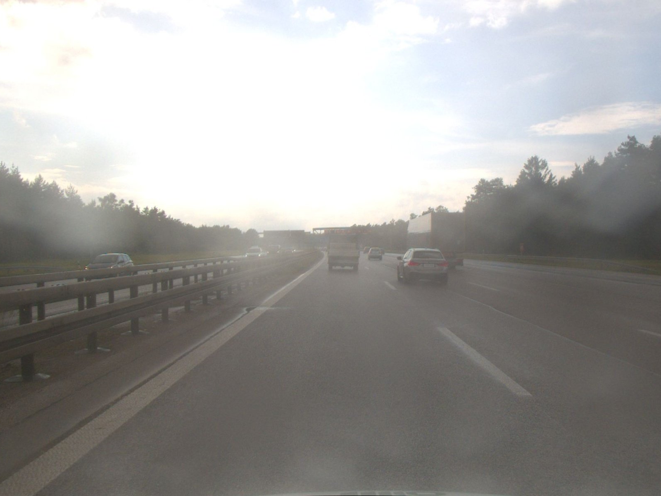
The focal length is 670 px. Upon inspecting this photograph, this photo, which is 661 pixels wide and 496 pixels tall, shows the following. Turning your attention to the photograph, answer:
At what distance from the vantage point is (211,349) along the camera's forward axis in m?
10.1

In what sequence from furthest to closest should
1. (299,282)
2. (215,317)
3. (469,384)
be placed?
(299,282) → (215,317) → (469,384)

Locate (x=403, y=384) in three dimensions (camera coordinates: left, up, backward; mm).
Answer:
(-811, -1437, -7360)

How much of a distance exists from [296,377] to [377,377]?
0.97m

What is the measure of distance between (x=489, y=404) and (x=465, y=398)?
272 millimetres

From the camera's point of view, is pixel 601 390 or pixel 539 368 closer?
pixel 601 390

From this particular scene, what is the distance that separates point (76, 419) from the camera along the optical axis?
236 inches

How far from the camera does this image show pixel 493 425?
18.3 ft

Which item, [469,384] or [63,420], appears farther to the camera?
[469,384]

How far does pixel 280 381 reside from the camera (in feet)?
25.4

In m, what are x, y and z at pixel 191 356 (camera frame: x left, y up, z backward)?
(1.95, -1.44, -9.46)

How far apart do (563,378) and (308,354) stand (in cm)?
357

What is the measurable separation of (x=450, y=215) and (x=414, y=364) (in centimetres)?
4008

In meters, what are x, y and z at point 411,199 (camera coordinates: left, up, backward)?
(-5.88, 3.36, -48.12)

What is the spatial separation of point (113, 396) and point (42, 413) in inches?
26.9

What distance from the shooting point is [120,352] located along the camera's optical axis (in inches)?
387

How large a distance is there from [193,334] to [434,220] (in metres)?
37.4

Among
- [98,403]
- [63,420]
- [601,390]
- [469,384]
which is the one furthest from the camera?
[469,384]

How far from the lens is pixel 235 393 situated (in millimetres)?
7073

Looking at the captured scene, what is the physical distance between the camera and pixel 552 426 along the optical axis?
18.9ft

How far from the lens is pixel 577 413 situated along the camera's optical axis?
615cm

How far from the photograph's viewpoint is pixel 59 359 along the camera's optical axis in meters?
9.37

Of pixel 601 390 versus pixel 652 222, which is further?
pixel 652 222
